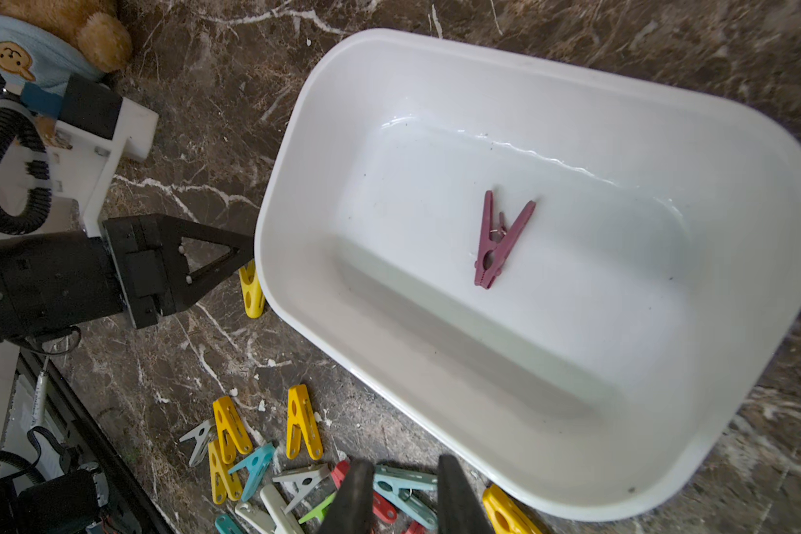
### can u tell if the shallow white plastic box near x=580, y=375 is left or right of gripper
right

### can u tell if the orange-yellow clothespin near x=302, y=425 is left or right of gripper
left

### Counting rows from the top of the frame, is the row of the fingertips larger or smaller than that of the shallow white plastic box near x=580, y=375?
larger

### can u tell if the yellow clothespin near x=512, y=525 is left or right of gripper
right

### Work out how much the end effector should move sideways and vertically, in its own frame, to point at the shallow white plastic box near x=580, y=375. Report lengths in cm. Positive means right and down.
(10.0, 3.6)

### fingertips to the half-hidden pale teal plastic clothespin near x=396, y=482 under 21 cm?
yes

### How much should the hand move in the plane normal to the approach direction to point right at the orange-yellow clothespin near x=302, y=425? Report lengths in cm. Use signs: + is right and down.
(-8.2, 12.1)

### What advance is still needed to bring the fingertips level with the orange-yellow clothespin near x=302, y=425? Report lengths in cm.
12.6

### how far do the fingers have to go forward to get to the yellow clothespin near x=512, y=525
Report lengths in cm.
5.2

